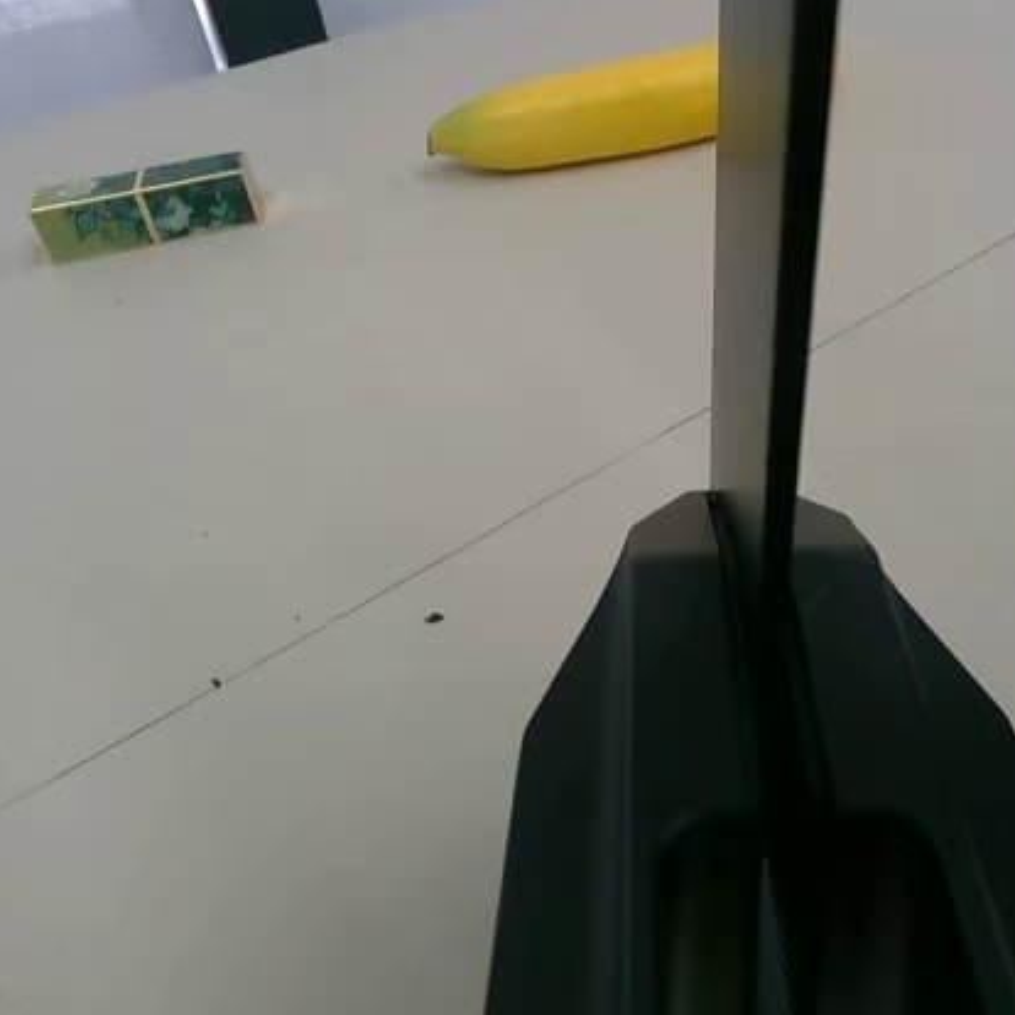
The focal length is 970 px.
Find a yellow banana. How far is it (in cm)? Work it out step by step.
Pixel: (655, 101)
Edge pixels: (567, 73), (584, 160)
Span in the image = √((584 - 567)² + (160 - 73)²) = 89 px
Physical span ≈ 3.0 cm
Depth = focal length × physical span / span in the image = 970 × 3.0 / 89 = 32.7 cm
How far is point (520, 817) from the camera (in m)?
0.063
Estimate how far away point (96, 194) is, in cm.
32.6
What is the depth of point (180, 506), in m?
0.223
